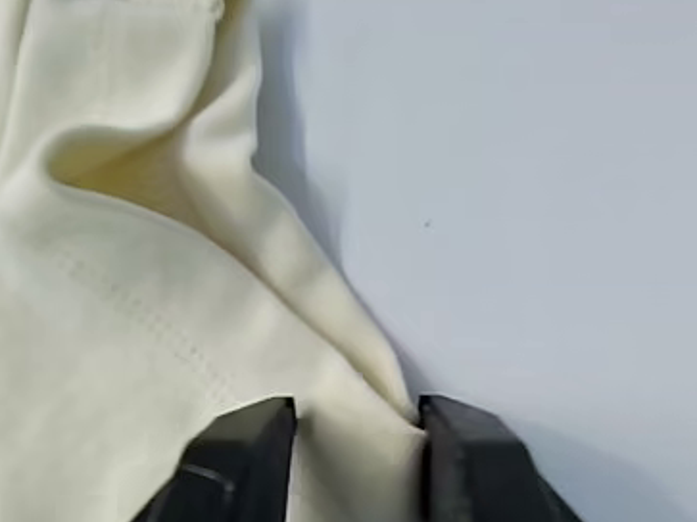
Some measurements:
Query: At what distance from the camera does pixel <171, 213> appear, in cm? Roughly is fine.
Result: Estimated at 11 cm.
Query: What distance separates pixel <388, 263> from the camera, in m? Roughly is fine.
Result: 0.10 m.
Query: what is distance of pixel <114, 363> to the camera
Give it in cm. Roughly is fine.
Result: It's about 11 cm away.
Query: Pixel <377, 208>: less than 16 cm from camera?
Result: Yep
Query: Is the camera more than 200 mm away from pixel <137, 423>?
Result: Nope
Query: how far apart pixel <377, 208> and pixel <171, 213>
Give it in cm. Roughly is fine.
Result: My estimate is 4 cm.
